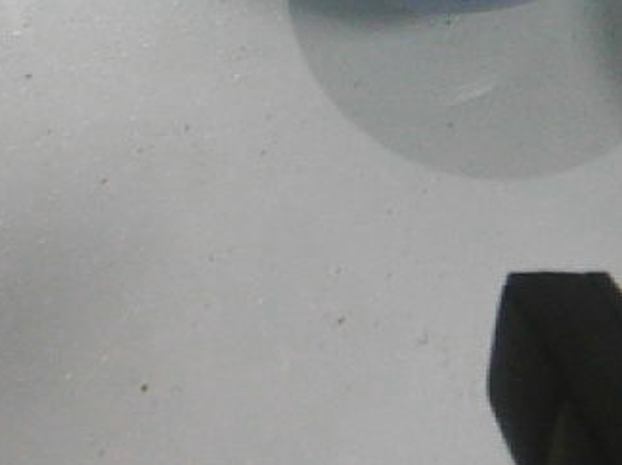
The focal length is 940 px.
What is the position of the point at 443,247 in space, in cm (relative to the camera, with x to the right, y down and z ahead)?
(4.1, 0.4, 30.5)

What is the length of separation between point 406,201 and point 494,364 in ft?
0.643

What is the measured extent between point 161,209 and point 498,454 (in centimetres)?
12.5

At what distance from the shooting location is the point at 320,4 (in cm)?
31.5

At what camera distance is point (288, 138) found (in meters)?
0.308

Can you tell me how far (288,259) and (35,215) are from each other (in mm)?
83

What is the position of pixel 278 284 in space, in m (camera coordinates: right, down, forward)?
(-0.010, 0.016, 0.301)

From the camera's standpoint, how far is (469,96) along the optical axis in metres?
0.313

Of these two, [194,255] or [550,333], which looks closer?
[550,333]

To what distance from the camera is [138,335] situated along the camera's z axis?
0.969 feet

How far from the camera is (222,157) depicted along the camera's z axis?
1.001ft

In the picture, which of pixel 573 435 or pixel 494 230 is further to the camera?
pixel 494 230

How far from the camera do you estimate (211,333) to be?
0.975 ft

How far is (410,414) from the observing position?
298 mm

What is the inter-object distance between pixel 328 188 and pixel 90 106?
0.083 metres

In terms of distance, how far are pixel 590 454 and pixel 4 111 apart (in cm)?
25.6

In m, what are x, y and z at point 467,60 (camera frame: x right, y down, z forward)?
(0.052, -0.057, 0.315)

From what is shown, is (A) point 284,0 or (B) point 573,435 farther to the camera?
(A) point 284,0

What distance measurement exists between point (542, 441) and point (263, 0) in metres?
0.240

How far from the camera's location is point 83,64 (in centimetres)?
30.7

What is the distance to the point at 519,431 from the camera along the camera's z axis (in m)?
0.105
